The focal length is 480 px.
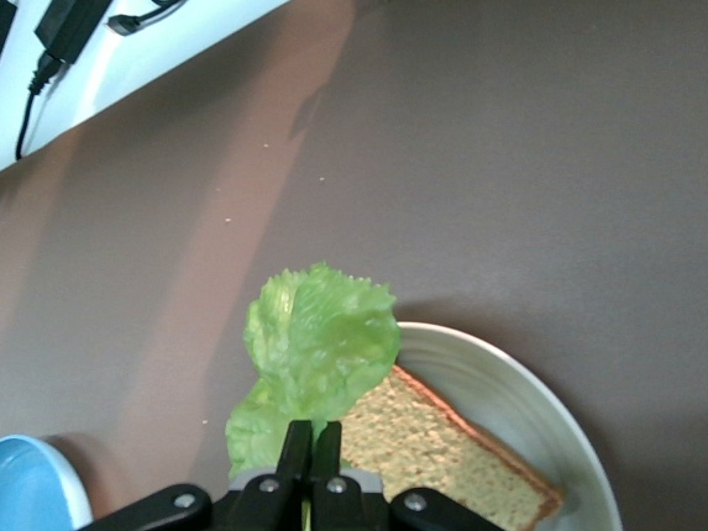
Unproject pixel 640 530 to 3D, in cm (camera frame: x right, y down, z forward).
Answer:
(13.1, 12.1, 21.4)

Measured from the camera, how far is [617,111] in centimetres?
25.3

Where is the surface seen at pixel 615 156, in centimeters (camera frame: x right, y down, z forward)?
(13.6, -5.7, 24.9)

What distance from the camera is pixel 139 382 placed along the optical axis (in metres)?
0.393

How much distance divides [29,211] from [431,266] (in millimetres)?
478

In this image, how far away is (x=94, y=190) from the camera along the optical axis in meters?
0.470

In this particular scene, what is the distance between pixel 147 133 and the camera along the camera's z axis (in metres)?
0.446

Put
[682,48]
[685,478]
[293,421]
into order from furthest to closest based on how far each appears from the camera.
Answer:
[682,48], [685,478], [293,421]

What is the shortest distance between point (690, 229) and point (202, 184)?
0.336 meters

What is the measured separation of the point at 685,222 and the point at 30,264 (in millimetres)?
576

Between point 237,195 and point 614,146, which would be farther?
point 237,195

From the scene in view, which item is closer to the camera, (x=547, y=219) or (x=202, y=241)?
(x=547, y=219)

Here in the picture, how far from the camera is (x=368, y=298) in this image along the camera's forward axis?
18.1 centimetres

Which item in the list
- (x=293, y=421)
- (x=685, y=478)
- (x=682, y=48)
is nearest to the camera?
(x=293, y=421)

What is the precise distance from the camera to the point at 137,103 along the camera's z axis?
464mm

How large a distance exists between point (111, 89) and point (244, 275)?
28.4 cm

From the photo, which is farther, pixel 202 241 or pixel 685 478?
pixel 202 241

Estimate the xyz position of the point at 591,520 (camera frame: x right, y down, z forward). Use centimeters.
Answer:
(10.6, 11.4, 20.9)

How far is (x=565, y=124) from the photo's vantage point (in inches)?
10.42

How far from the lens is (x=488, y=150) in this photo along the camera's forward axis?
283 millimetres

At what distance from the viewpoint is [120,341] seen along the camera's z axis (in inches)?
16.23

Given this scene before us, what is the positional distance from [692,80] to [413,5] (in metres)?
0.177

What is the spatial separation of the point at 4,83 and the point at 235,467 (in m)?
0.667
